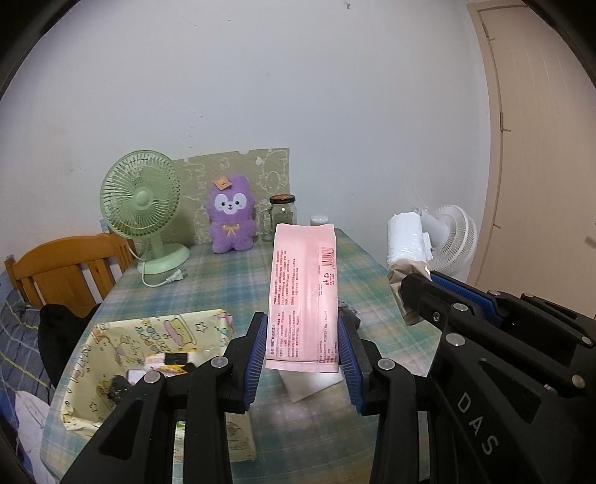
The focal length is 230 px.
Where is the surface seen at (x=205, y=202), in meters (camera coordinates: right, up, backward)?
(-0.297, 0.182, -0.659)

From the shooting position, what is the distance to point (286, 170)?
2.237 feet

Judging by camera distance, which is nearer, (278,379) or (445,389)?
(445,389)

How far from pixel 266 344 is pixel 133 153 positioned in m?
0.520

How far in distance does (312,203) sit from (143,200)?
518 millimetres

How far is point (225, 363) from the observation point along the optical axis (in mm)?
76

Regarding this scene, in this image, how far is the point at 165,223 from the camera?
1.631 ft

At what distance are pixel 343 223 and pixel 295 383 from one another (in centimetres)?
63.5

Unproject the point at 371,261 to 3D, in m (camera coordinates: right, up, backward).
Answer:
(0.181, -0.003, -0.562)

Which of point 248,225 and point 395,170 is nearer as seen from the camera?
point 248,225

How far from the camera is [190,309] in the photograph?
40.4cm

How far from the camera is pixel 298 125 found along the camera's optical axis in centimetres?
62.4

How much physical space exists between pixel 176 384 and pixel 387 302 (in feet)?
1.339

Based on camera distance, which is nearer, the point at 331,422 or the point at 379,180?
the point at 331,422

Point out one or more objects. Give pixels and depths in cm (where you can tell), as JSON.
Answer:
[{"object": "pink pack", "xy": [304, 293], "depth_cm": 12.5}, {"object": "white folded cloth", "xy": [311, 385], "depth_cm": 26.2}, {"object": "purple plush", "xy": [231, 220], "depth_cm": 60.5}, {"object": "yellow patterned box", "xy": [111, 357]}, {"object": "table", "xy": [231, 282], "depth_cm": 49.2}]

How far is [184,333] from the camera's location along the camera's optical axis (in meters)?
0.244

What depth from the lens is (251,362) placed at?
8.1cm

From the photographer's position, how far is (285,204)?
2.019ft
